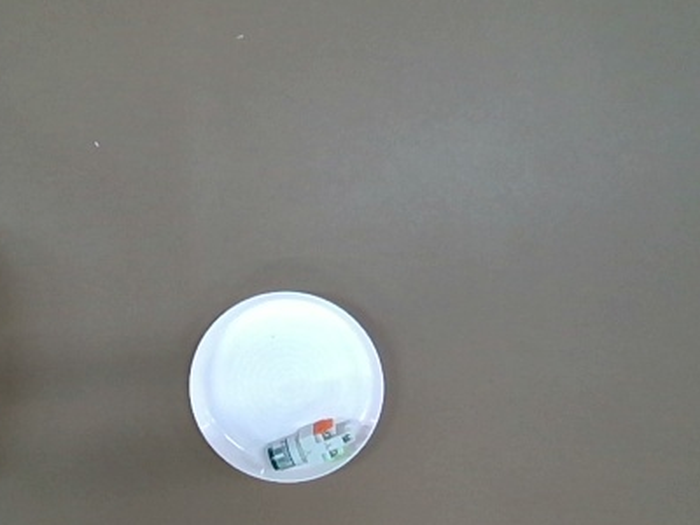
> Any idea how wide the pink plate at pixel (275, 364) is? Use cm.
about 18.5 centimetres
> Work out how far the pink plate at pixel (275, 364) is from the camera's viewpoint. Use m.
about 0.651 metres
